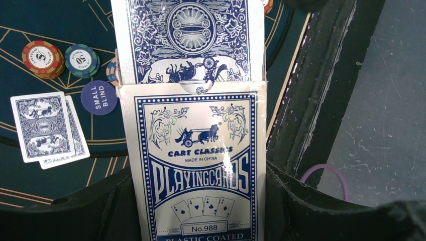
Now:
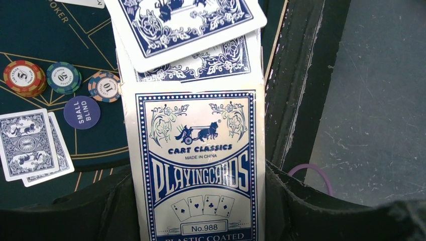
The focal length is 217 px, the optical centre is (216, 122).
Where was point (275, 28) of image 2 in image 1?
[303, 18]
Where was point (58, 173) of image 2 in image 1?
[73, 158]
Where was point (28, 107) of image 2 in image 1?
[46, 89]
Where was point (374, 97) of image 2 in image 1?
[402, 98]
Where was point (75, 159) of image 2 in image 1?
[90, 144]
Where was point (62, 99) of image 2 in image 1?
[79, 82]
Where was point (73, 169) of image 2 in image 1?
[88, 155]
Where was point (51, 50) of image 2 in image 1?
[70, 31]
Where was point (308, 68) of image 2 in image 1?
[334, 64]
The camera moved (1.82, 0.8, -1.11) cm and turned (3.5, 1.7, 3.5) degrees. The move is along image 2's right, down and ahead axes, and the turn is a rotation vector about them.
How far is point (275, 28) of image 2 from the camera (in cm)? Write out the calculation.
Same point in image 1: (303, 18)
Lens distortion: small
Without the rotation = (303, 18) rotated by (-3.5, -1.7, -3.5) degrees = (288, 30)
Shift in x = 288 - 275 = 13 px
Pixels from centre = 288 - 216 = 72 px
Depth = (focal length × move right - pixels from centre × move ahead) / shift = (217 × 1.82 - 72 × (-1.11)) / 13 = (394.94 - (-79.92)) / 13 = 474.86 / 13 = 36.5 cm
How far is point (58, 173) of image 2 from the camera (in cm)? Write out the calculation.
Same point in image 1: (73, 158)
Lens distortion: small
Without the rotation = (73, 158) rotated by (-3.5, -1.7, -3.5) degrees = (65, 182)
Shift in y = 182 - 173 = 9 px, too small to triangulate
Depth ≈ 29.6 cm
